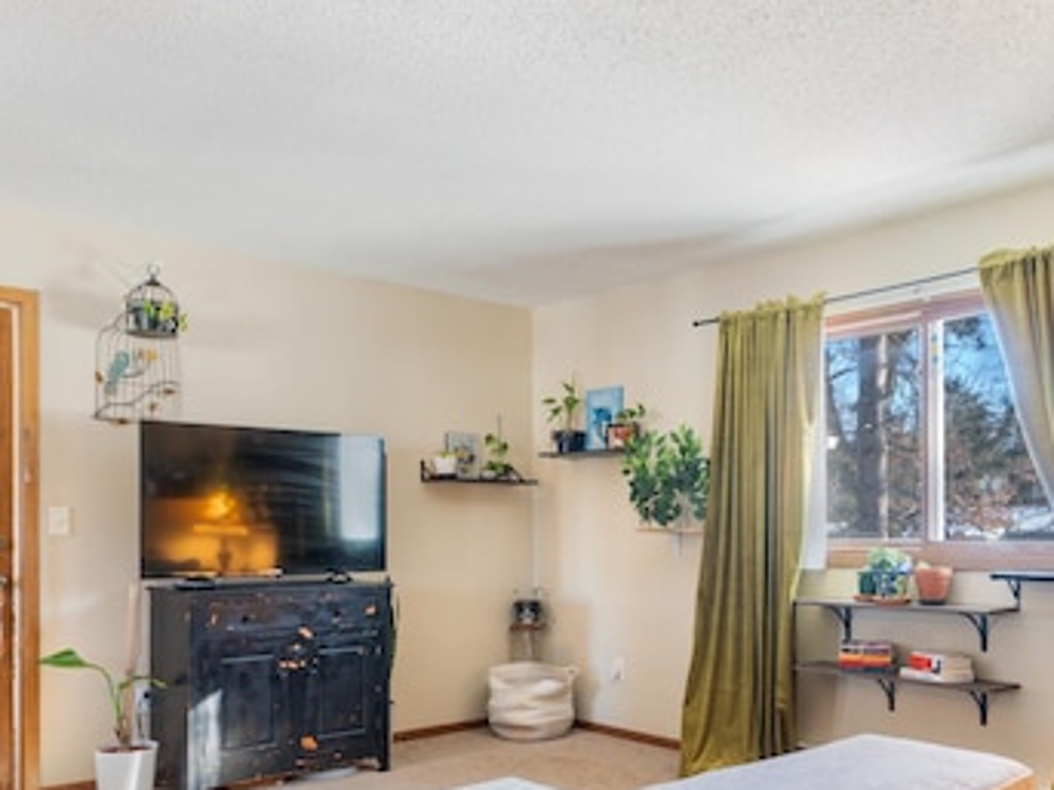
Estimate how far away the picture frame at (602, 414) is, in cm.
547.7
